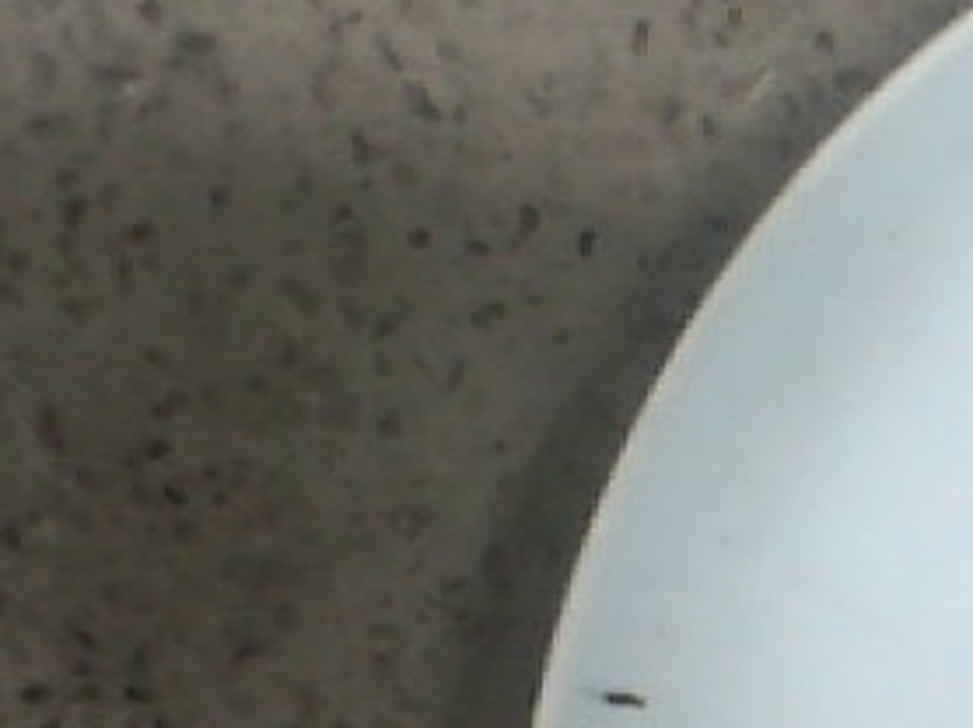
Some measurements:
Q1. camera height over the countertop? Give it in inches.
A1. 5.4 inches.

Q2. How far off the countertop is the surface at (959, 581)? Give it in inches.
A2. 0.0 inches.

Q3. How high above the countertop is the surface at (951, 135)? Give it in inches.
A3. 0.6 inches.

